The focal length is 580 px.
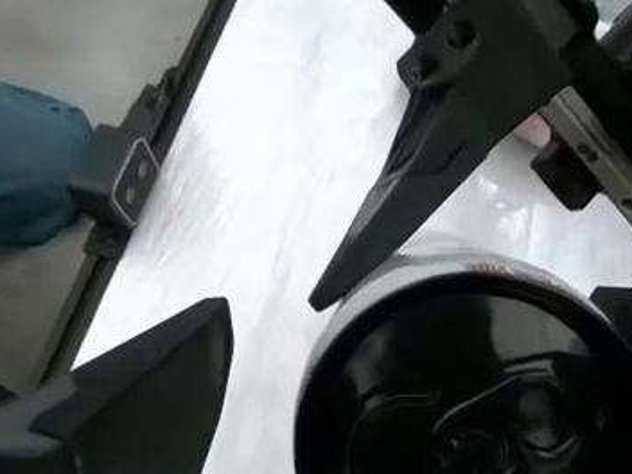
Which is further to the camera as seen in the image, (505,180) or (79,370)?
(505,180)

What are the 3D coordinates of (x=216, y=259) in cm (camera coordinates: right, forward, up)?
(-6.1, 37.2, -1.4)

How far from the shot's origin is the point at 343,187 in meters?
0.396

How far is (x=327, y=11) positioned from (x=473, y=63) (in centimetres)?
35.6

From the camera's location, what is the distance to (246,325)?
35.6 centimetres

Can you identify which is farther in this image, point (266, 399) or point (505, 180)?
point (505, 180)

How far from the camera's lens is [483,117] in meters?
0.128

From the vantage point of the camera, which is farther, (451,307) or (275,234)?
(275,234)

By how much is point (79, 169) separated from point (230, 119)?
117mm

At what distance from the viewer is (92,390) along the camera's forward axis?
0.072 metres

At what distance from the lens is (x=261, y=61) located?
431mm

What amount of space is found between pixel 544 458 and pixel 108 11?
1.520m

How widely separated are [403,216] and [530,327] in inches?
2.41

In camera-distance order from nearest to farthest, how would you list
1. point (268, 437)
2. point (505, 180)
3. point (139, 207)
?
1. point (268, 437)
2. point (139, 207)
3. point (505, 180)

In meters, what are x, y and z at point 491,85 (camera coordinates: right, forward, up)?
(0.039, 0.126, 0.034)

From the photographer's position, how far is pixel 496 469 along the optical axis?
0.080 metres

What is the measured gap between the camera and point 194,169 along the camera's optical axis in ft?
1.294

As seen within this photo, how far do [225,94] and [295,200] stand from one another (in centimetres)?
9.5

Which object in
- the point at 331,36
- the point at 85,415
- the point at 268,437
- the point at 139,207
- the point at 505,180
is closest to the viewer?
the point at 85,415

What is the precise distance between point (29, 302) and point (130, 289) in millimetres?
845

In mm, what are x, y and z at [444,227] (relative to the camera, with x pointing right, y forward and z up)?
(87, 388, 7)

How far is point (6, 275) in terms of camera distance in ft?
3.659

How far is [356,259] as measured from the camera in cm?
14.3
